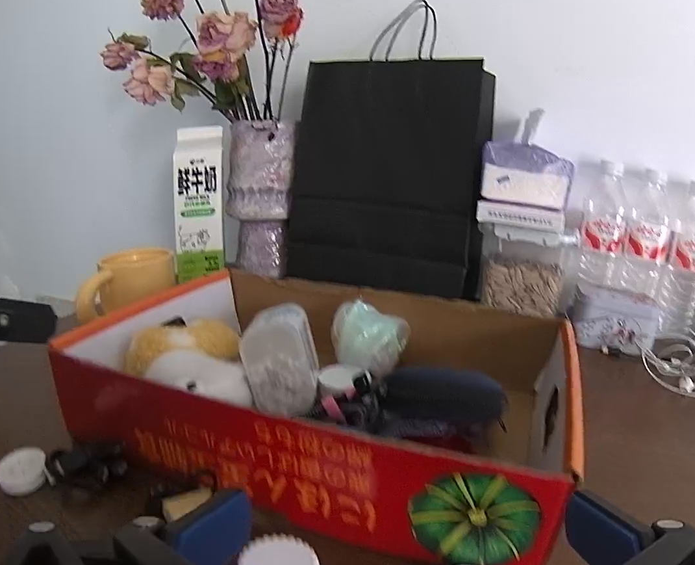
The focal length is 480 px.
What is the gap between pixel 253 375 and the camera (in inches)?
12.33

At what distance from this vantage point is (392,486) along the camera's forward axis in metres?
0.197

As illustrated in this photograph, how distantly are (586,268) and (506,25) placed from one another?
1.211 ft

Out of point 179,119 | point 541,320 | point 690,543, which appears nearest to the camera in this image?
point 690,543

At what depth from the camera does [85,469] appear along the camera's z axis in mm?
259

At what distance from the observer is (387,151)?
608 mm

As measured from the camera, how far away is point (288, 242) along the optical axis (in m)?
0.731

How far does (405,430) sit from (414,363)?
0.583 ft

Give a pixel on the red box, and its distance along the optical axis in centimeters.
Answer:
[343, 482], 20.6 centimeters

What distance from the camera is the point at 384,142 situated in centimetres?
60.8

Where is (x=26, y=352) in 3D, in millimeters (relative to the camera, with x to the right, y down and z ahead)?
(-365, 57, 456)

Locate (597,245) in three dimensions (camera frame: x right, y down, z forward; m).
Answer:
(0.316, -0.059, 0.562)

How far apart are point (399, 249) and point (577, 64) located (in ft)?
1.203

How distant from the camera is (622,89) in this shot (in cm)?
55.0

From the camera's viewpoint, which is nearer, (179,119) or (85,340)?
(85,340)

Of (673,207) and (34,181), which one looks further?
(34,181)

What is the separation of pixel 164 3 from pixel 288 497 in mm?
710

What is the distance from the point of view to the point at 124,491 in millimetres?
250
